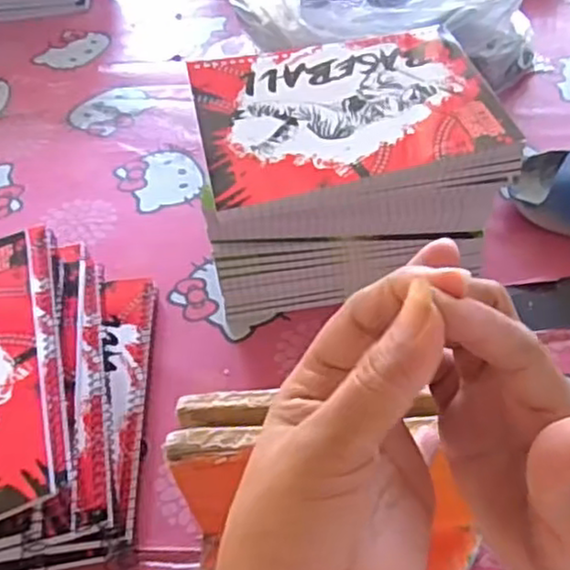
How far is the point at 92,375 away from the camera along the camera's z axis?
466 mm

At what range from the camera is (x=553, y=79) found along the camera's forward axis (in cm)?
68.7

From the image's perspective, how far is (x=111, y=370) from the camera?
50.3 cm

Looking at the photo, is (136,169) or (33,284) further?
(136,169)

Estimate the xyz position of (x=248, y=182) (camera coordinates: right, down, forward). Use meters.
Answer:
(-0.022, -0.063, 0.423)

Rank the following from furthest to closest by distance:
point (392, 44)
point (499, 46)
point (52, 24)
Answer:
1. point (52, 24)
2. point (499, 46)
3. point (392, 44)

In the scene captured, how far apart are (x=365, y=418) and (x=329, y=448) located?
0.013 meters

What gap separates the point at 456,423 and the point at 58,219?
454 mm

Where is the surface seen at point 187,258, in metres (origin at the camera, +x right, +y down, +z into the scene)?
(-0.078, -0.023, 0.579)

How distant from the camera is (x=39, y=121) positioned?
0.726m

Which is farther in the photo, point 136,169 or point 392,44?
point 136,169

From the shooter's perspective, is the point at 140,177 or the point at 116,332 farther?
the point at 140,177

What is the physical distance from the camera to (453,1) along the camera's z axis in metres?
0.574

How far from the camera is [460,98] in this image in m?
0.452

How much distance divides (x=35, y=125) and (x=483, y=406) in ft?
1.982

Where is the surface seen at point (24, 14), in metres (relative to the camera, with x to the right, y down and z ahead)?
(-0.325, -0.339, 0.875)

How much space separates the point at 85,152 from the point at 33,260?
0.237m

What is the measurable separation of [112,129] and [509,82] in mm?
405

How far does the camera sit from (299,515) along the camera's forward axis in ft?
0.682

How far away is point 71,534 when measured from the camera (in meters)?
0.396

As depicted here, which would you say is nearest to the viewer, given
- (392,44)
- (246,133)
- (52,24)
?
(246,133)

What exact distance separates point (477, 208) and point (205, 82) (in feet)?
0.688

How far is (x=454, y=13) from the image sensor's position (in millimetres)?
582
